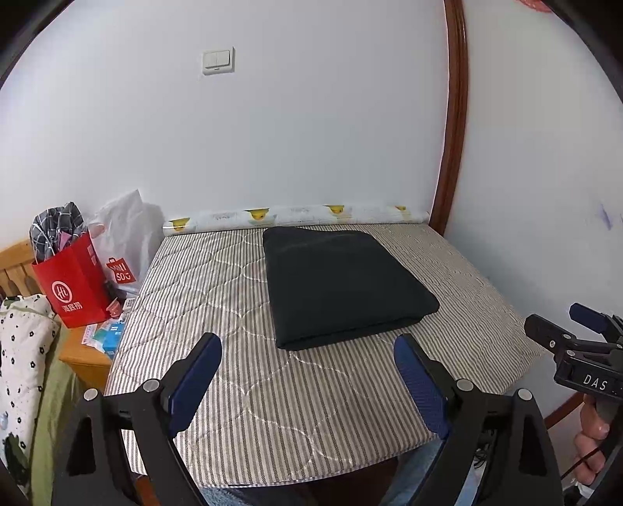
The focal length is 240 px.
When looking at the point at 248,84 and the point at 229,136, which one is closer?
the point at 248,84

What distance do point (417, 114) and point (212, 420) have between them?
37.75 inches

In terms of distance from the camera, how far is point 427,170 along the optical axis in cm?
76.5

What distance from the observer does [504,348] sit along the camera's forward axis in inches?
14.73

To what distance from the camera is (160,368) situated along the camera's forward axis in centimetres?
31.4

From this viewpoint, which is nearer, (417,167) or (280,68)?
(280,68)

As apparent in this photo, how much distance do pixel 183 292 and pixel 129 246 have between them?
0.991ft

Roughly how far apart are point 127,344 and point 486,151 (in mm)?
1172

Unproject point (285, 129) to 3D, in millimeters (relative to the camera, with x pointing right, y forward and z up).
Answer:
(-65, 601, 403)

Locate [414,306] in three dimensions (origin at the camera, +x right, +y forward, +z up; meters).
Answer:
(0.193, 0.407, -0.065)

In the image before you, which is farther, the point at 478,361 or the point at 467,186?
the point at 467,186

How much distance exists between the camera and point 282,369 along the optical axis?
343mm

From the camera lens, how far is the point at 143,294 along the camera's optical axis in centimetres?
44.5

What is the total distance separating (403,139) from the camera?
2.231ft

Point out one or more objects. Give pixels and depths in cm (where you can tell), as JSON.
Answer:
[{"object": "black garment", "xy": [343, 284], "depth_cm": 43.2}, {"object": "white plastic bag", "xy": [125, 241], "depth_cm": 54.6}, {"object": "striped quilted table cover", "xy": [218, 296], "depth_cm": 46.3}, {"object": "rolled duck-print sheet", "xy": [296, 216], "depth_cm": 71.6}, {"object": "red paper bag", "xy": [74, 288]}]

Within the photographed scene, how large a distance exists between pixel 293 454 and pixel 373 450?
4.09 inches

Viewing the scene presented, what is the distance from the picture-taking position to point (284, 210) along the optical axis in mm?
723

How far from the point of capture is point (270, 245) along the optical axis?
0.561 metres
